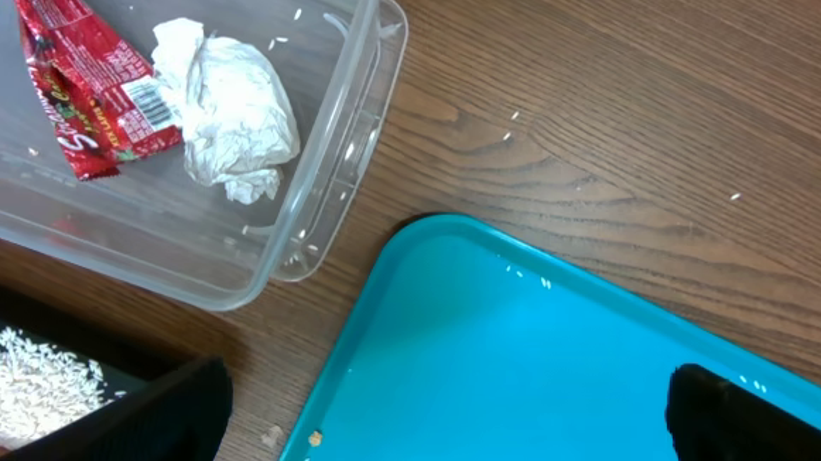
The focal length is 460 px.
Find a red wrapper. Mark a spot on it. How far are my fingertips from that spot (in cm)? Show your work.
Where the fingertips would meet: pixel (446, 382), depth: about 9.5 cm
Red wrapper: pixel (108, 112), depth: about 23.4 cm
Forward = object depth - fingertip depth = 23.4 - 9.5 = 13.9 cm
Right of the fingertips: about -17.6 cm
Down from the fingertips: about -8.9 cm
Straight-line distance = sqrt(forward^2 + right^2 + down^2) = sqrt(13.9^2 + (-17.6)^2 + (-8.9)^2) = 24.1 cm
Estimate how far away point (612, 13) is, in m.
0.306
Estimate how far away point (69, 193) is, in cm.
28.9
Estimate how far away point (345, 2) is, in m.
0.286
